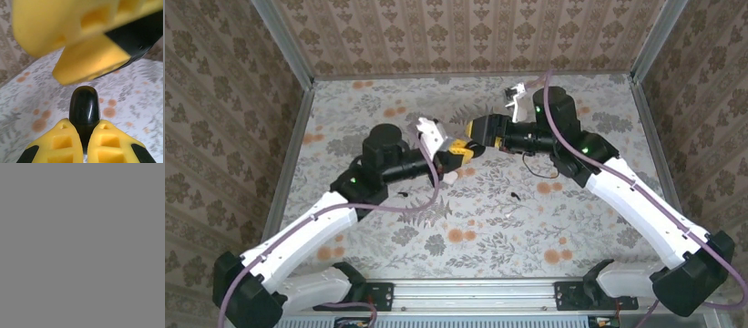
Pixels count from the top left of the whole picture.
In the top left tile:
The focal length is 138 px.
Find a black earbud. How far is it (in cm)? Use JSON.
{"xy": [84, 106], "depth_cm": 8.6}
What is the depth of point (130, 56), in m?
0.112
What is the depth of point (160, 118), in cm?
40.0
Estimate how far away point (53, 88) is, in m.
0.540
